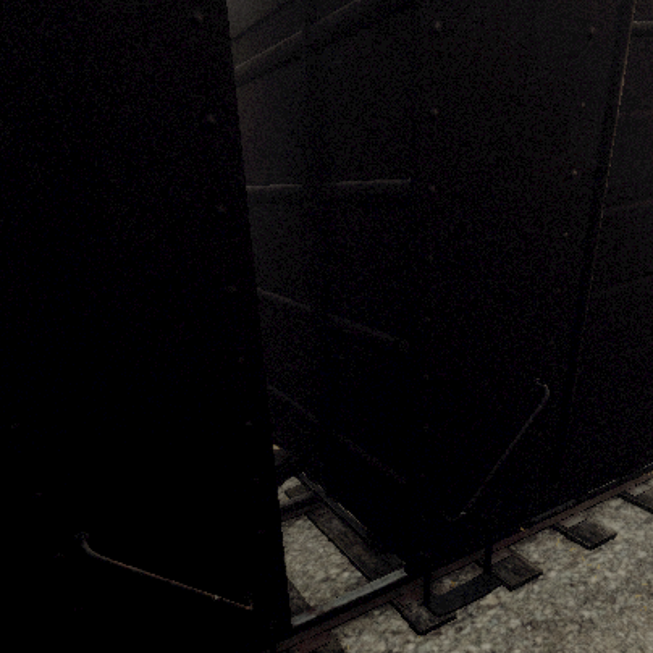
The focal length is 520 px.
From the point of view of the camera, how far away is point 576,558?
5128 millimetres

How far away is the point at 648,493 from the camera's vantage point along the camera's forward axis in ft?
19.8

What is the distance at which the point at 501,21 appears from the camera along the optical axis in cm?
278

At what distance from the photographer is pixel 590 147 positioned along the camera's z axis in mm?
3321

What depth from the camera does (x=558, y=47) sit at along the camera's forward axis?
301 cm

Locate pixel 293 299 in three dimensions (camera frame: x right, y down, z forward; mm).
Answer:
(-306, -182, 4197)

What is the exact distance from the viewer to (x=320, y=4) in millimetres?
3206

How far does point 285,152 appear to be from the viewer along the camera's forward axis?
3.86 metres

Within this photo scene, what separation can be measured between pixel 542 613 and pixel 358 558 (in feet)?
5.42

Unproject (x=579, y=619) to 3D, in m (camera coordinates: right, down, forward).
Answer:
(2.15, 2.57, 4.53)

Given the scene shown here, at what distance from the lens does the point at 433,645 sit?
412 centimetres

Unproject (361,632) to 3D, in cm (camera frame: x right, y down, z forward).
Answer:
(28, 267, 423)

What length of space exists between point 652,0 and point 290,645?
483 centimetres

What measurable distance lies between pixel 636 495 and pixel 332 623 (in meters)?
3.79

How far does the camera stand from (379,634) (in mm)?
4222
